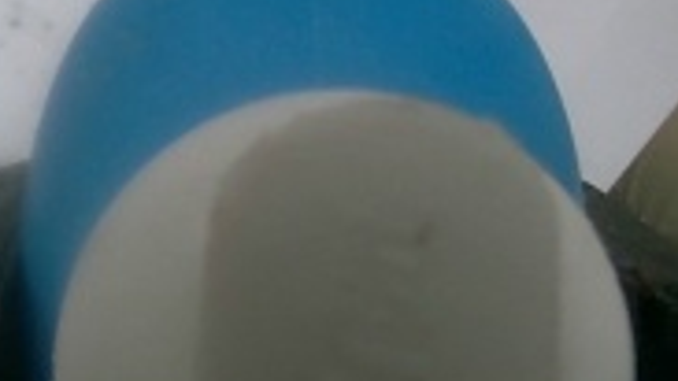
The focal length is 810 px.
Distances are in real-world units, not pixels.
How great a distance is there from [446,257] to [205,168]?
1.9cm

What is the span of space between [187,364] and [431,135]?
2.5cm

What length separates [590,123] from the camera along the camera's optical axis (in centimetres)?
43.1

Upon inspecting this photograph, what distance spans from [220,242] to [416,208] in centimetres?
1.5

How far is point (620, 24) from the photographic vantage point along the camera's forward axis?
42.6 centimetres

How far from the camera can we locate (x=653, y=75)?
16.94 inches

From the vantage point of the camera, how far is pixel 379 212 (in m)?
0.060

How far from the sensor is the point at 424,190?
0.061m

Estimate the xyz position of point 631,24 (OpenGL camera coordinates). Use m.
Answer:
(0.142, 0.083, -0.426)

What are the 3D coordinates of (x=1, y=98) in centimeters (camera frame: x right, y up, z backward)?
(-17.8, 4.9, -40.1)

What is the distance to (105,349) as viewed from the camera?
0.059 metres

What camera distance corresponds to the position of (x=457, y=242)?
0.061 m

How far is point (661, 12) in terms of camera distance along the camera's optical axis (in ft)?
1.401

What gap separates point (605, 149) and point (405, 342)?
0.394 metres

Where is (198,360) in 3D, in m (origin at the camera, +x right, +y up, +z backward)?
(-0.010, -0.013, -0.059)

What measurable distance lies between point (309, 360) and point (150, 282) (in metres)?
0.013

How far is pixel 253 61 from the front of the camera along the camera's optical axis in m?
0.069
